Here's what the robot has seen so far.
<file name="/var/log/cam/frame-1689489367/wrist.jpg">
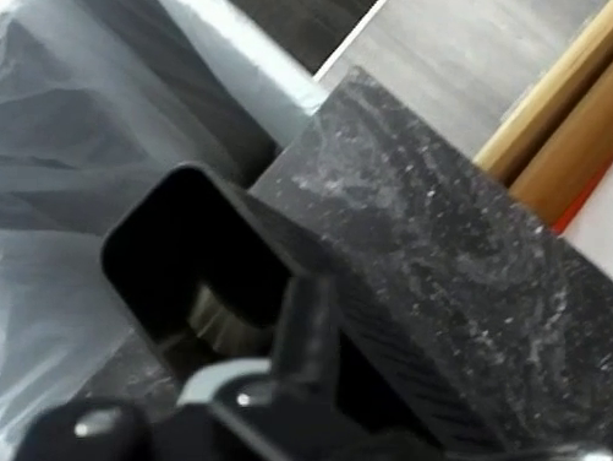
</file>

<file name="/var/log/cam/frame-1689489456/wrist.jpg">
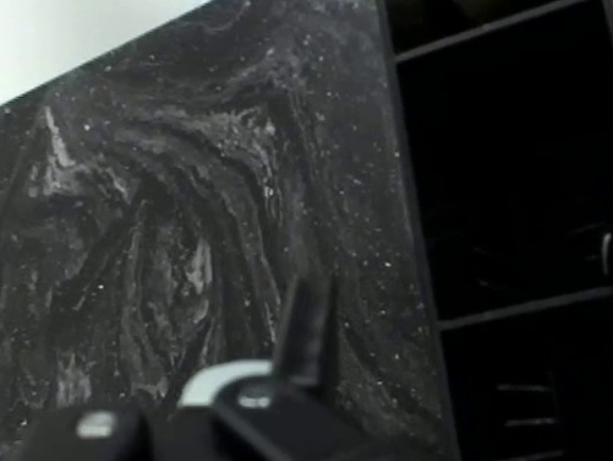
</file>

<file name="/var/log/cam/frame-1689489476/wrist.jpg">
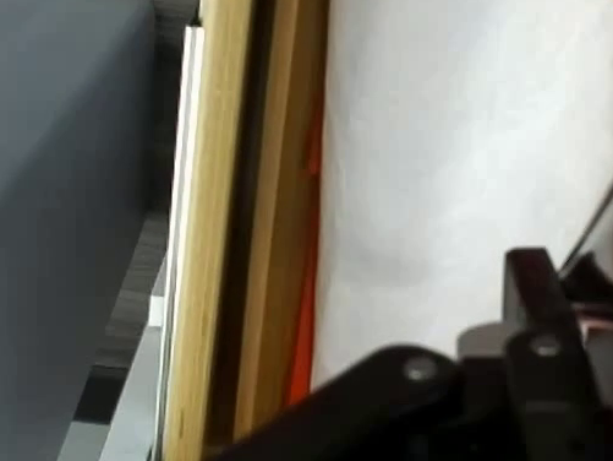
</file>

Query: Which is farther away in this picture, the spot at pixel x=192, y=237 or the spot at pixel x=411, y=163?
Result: The spot at pixel x=411, y=163
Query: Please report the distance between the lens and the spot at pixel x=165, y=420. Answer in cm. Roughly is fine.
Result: 34cm
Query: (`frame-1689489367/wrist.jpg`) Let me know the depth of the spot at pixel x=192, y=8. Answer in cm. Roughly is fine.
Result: 73cm
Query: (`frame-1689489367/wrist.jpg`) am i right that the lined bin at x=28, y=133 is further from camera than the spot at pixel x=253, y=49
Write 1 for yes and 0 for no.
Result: 1
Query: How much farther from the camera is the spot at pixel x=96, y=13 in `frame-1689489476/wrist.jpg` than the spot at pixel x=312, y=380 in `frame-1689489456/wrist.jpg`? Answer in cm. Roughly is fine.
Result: 87cm
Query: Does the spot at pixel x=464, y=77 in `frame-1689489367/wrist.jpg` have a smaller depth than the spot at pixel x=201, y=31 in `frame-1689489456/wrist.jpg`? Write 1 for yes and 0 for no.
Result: 0
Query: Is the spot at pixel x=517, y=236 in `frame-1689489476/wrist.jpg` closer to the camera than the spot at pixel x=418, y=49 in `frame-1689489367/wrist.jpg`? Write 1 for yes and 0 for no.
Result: 1
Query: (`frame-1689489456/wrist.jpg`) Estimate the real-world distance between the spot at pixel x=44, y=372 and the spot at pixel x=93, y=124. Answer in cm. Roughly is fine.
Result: 12cm
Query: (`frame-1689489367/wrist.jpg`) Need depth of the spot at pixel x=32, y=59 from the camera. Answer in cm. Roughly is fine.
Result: 85cm
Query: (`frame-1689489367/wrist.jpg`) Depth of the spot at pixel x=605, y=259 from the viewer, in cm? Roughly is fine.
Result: 52cm
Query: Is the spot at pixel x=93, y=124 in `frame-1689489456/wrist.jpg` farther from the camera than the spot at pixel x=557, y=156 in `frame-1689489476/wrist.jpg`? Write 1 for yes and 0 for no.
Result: 1
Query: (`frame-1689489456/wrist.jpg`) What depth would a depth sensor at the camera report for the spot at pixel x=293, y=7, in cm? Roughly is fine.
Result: 41cm
